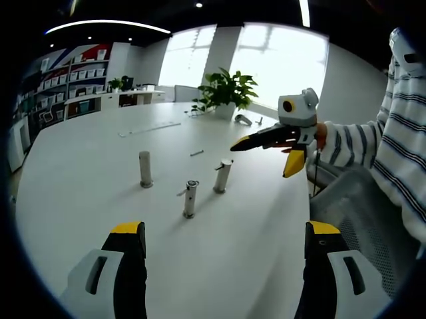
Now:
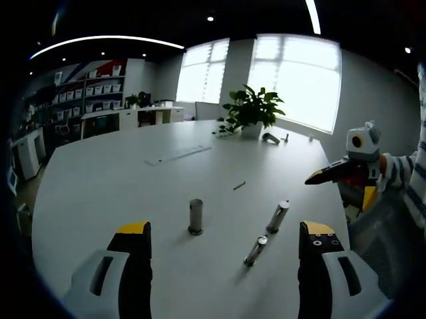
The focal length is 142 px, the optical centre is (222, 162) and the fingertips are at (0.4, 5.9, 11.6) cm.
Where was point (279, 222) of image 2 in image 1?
[225, 183]
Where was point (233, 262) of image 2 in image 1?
[174, 213]
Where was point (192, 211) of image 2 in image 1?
[141, 163]
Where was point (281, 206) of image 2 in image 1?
[223, 162]
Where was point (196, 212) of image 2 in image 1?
[145, 162]
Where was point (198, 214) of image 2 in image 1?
[147, 167]
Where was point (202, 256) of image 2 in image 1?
[146, 205]
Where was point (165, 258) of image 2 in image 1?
[114, 206]
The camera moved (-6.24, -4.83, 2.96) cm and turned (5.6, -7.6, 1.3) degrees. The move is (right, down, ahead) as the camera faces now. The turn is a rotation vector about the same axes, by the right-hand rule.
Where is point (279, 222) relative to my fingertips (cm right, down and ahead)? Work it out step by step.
Same point in image 1: (225, 183)
Lens distortion: too large to triangulate
Estimated depth ≈ 22.0 cm
Right of the camera ≈ 10.2 cm
Down from the camera ≈ 10.6 cm
Offset = (right, down, depth) - fingertips = (10.2, 10.6, 22.0) - (0.4, 5.9, 11.6) = (9.8, 4.7, 10.4) cm
Would the fingertips close on that exact spot? no
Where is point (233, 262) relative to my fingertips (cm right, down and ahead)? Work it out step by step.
Same point in image 1: (174, 213)
Lens distortion: too large to triangulate
Estimated depth ≈ 17.2 cm
Right of the camera ≈ 1.7 cm
Down from the camera ≈ 14.7 cm
Offset = (right, down, depth) - fingertips = (1.7, 14.7, 17.2) - (0.4, 5.9, 11.6) = (1.3, 8.8, 5.6) cm
Would the fingertips close on that exact spot? no
